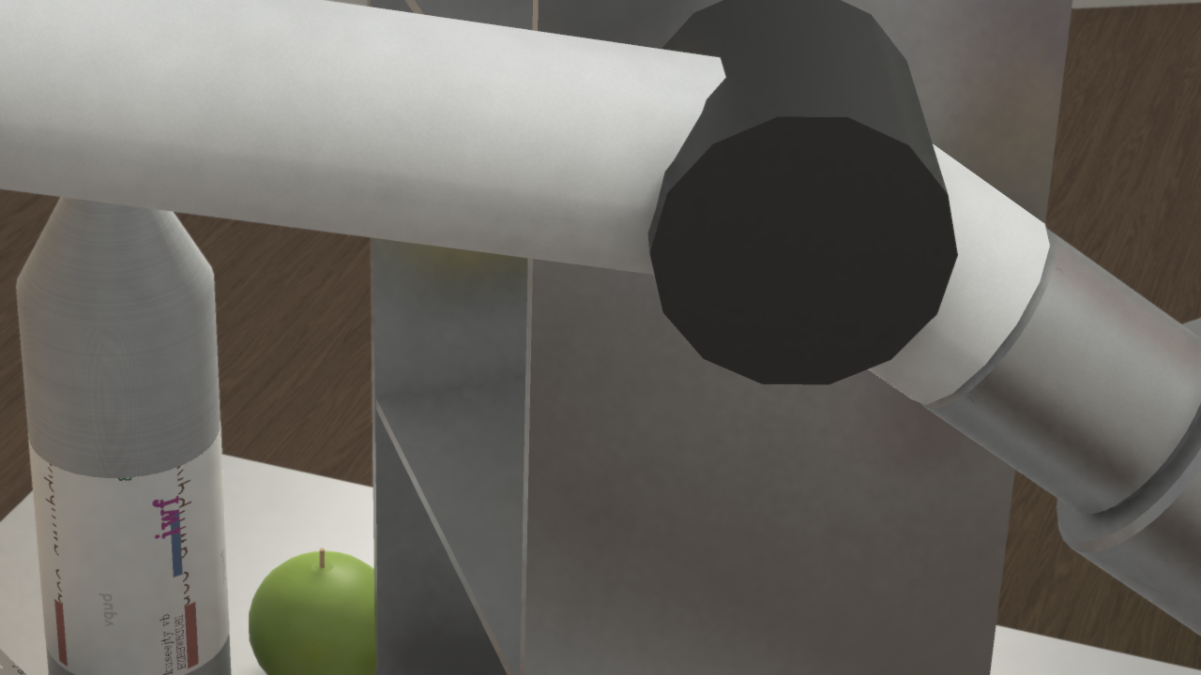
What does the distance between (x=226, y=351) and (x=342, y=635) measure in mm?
1915

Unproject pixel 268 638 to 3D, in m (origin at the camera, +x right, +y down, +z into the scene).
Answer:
(-0.160, 0.145, 1.322)

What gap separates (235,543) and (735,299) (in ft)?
2.485

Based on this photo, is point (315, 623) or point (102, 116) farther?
point (315, 623)

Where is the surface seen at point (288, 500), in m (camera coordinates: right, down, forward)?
(-0.172, 0.090, 1.510)

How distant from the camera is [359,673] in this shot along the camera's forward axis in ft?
4.356

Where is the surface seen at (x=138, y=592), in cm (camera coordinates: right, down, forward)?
(-21.4, 11.8, 126.7)

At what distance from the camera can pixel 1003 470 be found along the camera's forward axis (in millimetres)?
1019

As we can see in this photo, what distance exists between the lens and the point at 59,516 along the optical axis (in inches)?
49.43

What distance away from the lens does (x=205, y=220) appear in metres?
3.490

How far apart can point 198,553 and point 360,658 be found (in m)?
0.101

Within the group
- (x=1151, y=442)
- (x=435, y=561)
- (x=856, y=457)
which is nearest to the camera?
(x=1151, y=442)

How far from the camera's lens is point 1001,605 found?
279.3 cm

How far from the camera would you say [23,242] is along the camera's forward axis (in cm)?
342.4

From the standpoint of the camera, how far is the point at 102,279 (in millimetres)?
1197

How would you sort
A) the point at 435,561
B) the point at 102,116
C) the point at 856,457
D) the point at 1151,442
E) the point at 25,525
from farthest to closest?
the point at 25,525 > the point at 435,561 > the point at 856,457 > the point at 1151,442 > the point at 102,116

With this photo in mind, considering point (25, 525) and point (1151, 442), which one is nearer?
point (1151, 442)

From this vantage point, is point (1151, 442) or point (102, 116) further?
point (1151, 442)

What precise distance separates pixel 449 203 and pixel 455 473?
39.0cm

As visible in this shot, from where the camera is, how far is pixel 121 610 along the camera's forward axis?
1271 millimetres

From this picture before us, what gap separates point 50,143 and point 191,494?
0.540 meters

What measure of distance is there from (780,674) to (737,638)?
2.7 cm

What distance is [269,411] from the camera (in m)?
3.084
